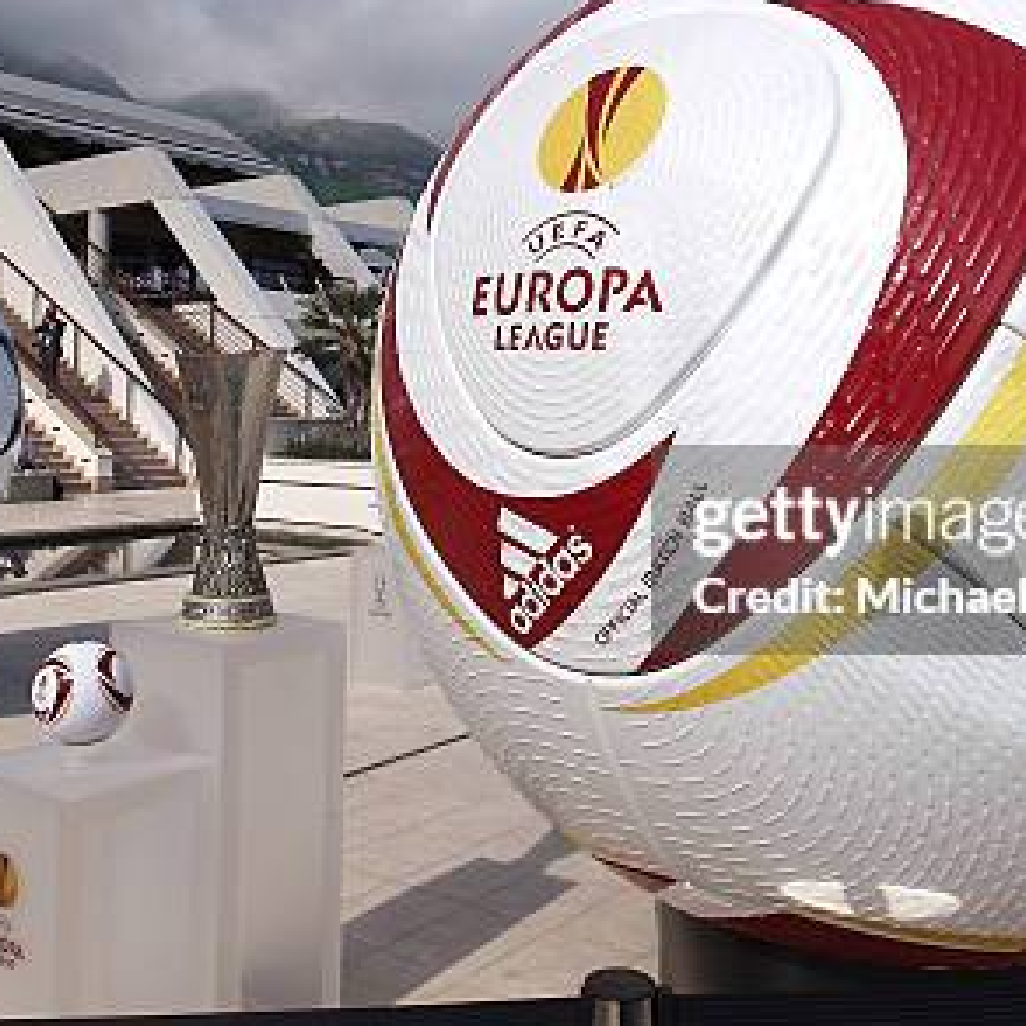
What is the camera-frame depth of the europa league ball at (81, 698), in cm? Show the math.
Edges: (84, 639), (83, 745)
Actual size parallel to the image plane ≈ 30.0 cm
Size in the image = √((84 - 83)² + (745 - 639)²) = 106 px
Focal length ≈ 1430 px
Depth = focal length × actual size / size in the image = 1430 × 30.0 / 106 = 404.7 cm
